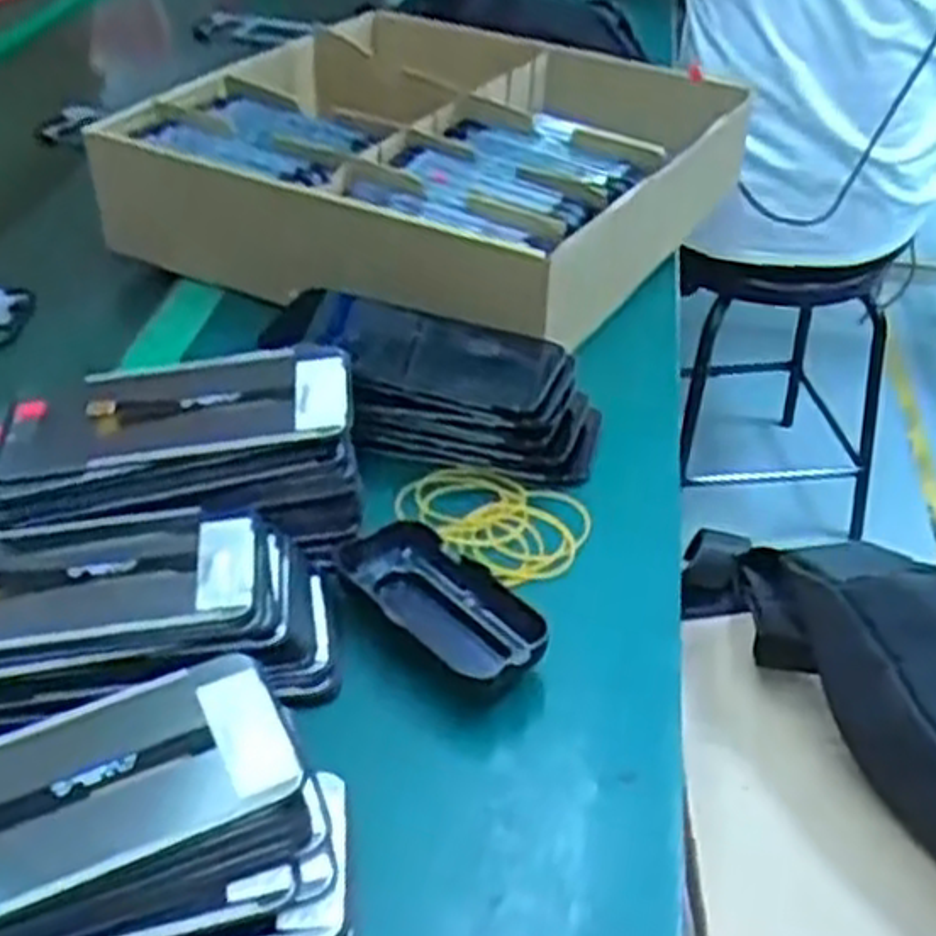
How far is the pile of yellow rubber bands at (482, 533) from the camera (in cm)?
60.1
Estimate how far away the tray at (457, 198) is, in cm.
84.0
